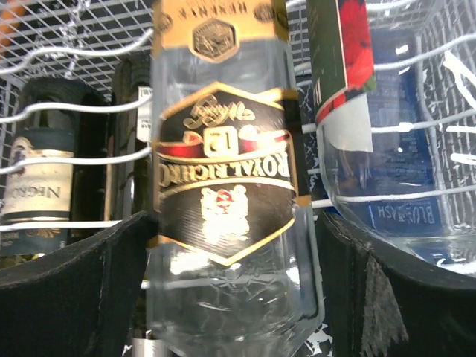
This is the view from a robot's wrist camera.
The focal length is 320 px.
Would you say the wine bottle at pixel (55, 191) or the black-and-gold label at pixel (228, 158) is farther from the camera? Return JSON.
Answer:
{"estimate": "wine bottle"}
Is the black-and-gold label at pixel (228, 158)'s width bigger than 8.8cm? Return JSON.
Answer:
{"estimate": false}
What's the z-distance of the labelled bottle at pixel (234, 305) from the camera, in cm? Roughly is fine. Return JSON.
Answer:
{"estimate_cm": 12}
